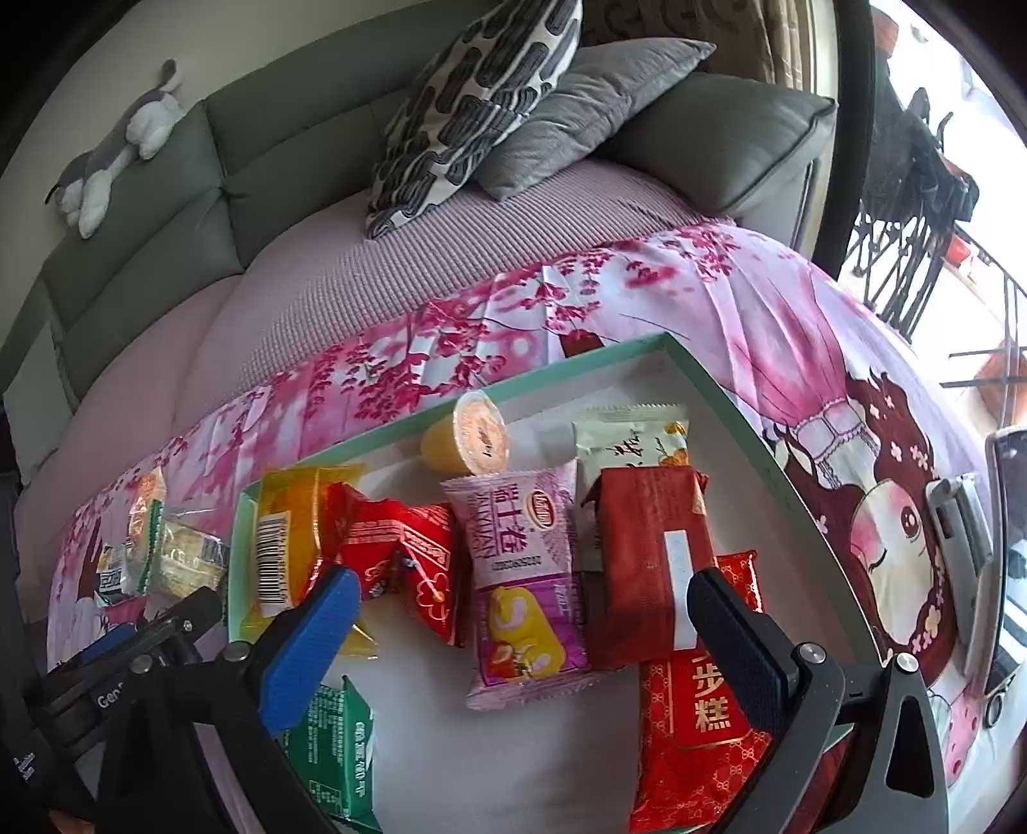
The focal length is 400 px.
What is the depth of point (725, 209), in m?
0.360
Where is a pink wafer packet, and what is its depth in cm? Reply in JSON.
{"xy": [519, 557], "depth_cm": 15.0}
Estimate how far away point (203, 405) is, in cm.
35.4
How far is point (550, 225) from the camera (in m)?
0.373
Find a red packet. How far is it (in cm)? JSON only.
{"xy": [404, 564], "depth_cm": 15.0}
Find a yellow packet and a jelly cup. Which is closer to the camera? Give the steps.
Yellow packet: at (289, 539), depth ≈ 16.0 cm
Jelly cup: at (468, 439), depth ≈ 19.5 cm
Depths: 16.0 < 19.5
Answer: yellow packet
